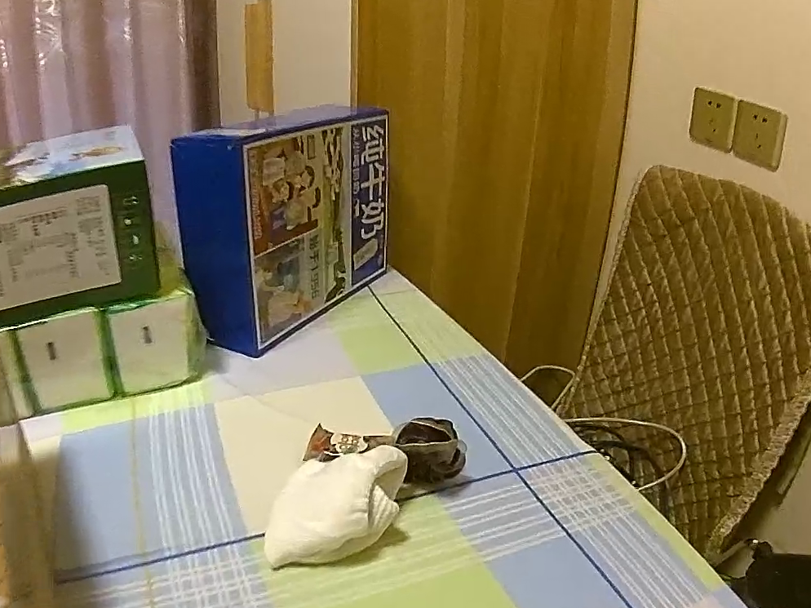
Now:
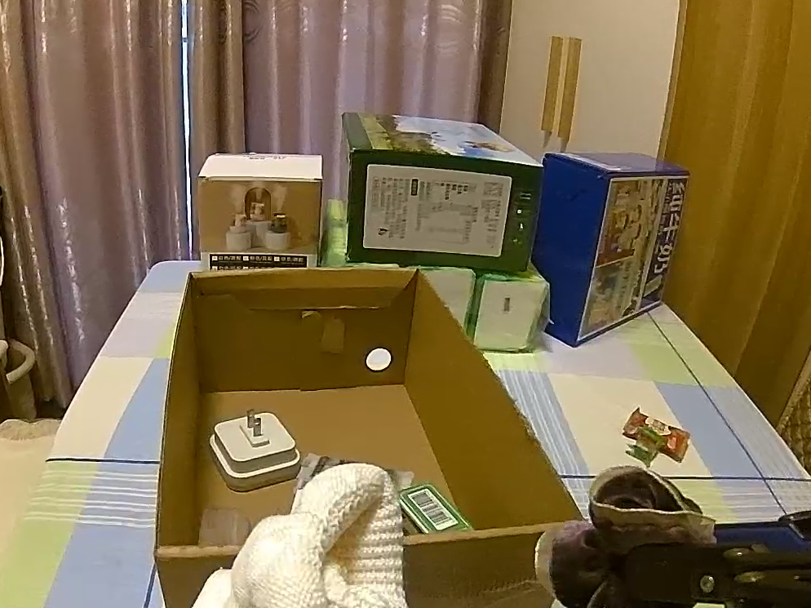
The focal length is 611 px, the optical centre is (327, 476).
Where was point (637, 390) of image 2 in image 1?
[335, 394]
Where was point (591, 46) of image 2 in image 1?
[279, 2]
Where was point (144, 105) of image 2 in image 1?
out of view
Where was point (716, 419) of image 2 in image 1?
[449, 404]
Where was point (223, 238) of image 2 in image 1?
out of view
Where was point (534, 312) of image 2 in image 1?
[185, 333]
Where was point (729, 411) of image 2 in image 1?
[467, 388]
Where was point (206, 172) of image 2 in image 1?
out of view
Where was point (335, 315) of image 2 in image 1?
out of view
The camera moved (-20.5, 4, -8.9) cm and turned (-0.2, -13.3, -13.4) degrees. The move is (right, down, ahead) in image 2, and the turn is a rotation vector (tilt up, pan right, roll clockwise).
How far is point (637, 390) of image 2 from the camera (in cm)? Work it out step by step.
Match in image 1: (335, 394)
Lens distortion: too large to triangulate
Estimated depth ≈ 63.8 cm
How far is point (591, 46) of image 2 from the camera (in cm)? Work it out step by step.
Match in image 1: (279, 2)
Lens distortion: too large to triangulate
Estimated depth ≈ 84.2 cm
